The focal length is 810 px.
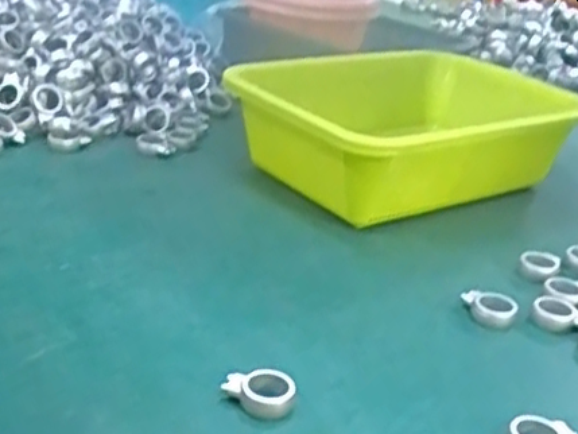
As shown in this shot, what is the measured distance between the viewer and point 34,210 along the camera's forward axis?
552 mm

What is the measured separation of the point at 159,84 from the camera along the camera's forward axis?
777mm

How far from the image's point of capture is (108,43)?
0.767 metres

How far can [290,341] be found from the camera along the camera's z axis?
1.459 feet

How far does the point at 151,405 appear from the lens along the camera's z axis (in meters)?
0.375

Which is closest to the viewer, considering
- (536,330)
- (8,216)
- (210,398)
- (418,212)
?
(210,398)

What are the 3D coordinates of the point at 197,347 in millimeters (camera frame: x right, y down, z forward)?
(-48, 67, 421)

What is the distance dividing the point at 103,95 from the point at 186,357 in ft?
1.295

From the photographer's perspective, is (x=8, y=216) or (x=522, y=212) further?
(x=522, y=212)

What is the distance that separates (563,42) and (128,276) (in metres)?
0.717

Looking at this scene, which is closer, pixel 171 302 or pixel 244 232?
pixel 171 302

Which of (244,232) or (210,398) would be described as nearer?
(210,398)

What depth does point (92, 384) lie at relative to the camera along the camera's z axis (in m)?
0.388

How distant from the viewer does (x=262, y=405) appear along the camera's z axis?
38.0cm

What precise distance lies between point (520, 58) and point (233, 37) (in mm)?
343

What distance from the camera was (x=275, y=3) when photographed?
0.879 m

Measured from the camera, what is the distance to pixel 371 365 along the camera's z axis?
427mm

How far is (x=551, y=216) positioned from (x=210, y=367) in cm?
34.3

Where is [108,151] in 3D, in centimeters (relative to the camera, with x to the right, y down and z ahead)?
(-14.9, -5.4, 67.1)

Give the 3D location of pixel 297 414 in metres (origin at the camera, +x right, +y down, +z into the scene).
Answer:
(0.004, 0.093, 0.381)

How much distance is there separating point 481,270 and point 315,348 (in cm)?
15.5

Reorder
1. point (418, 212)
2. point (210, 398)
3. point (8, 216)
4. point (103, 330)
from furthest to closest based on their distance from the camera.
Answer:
point (418, 212)
point (8, 216)
point (103, 330)
point (210, 398)

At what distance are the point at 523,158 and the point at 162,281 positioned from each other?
30.8 centimetres
